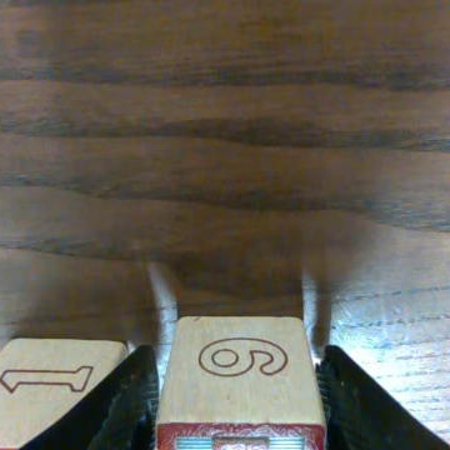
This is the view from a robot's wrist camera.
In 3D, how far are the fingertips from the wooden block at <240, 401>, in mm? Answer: Looks like 24 millimeters.
